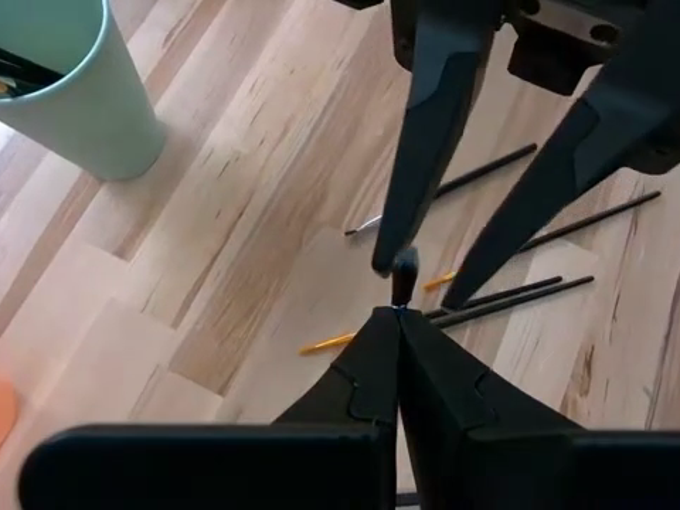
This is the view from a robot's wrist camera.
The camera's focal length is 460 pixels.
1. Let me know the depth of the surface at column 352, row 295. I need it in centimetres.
Depth: 27.4 centimetres.
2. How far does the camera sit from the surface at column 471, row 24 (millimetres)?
The depth is 96 millimetres.
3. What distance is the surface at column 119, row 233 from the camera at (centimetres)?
That's 28.5 centimetres.
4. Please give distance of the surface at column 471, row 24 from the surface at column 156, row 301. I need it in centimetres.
It's about 23.5 centimetres.
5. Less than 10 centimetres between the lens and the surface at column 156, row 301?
No.
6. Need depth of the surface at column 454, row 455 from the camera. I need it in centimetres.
That's 6.3 centimetres.
